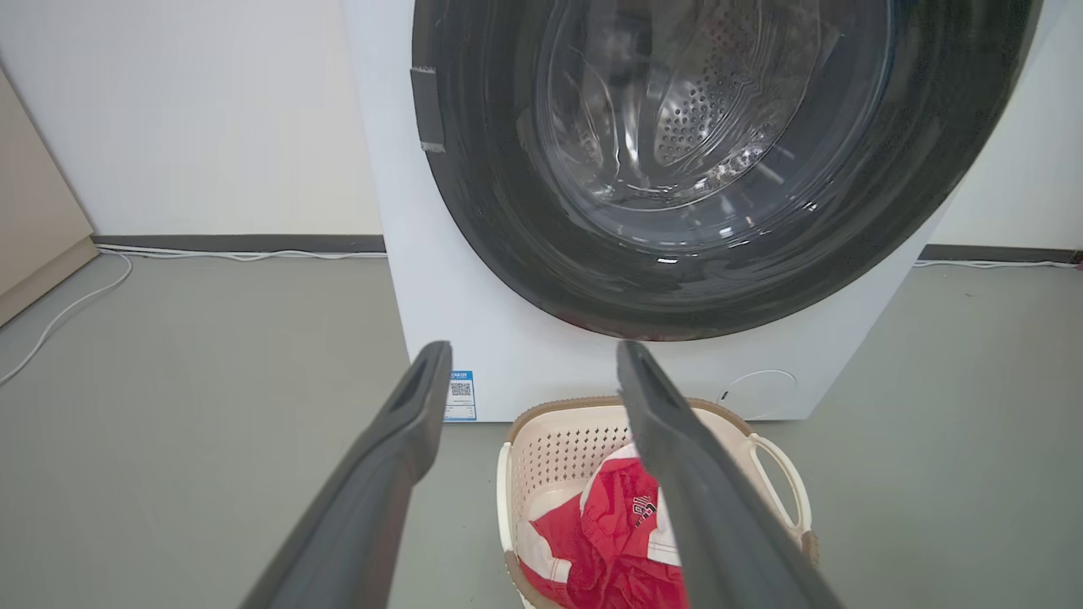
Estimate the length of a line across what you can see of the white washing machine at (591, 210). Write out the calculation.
Real size ≈ 53.9 cm
Edge pixels: (381, 210), (942, 210)
Size in the image = 942 − 381 = 561 px
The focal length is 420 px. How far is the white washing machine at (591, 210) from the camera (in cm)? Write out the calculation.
Distance from the camera = focal length × real size / size in the image = 420 × 53.9 / 561 = 40.4 cm
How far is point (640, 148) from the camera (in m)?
0.42
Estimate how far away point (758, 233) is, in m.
0.43
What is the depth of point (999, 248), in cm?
103.7
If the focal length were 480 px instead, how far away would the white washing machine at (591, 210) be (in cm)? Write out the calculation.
Distance from the camera = focal length × real size / size in the image = 480 × 53.9 / 561 = 46.1 cm
